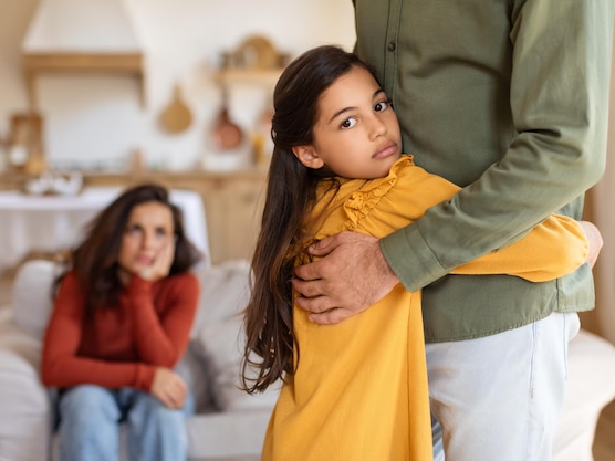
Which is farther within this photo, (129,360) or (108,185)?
(108,185)

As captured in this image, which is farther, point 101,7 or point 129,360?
point 101,7

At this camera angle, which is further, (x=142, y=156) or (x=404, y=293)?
(x=142, y=156)

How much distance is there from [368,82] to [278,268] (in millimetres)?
317

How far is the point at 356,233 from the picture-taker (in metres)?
1.12

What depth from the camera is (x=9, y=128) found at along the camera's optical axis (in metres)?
6.41

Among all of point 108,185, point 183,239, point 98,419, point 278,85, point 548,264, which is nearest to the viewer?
point 548,264

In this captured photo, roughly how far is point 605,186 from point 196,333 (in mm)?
2085

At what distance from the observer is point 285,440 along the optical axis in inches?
46.1

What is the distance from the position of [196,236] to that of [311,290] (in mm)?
3548

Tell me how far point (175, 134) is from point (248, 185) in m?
0.92

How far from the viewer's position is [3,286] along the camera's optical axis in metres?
5.90

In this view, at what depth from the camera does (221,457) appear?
2136 millimetres

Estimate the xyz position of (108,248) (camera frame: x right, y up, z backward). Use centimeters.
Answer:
(-62, -6, -243)

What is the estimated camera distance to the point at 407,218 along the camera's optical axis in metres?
1.11

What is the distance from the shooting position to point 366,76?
1199 mm

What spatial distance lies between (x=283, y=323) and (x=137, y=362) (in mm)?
1264

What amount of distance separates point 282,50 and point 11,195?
2.79 metres

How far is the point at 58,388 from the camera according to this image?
2286 millimetres

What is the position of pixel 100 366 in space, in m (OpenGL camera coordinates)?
(-0.59, -0.38, -2.20)

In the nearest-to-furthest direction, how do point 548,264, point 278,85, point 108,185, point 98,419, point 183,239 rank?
point 548,264 → point 278,85 → point 98,419 → point 183,239 → point 108,185

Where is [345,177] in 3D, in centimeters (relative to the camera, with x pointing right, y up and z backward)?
(6, 8, -123)

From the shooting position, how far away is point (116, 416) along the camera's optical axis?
7.01ft
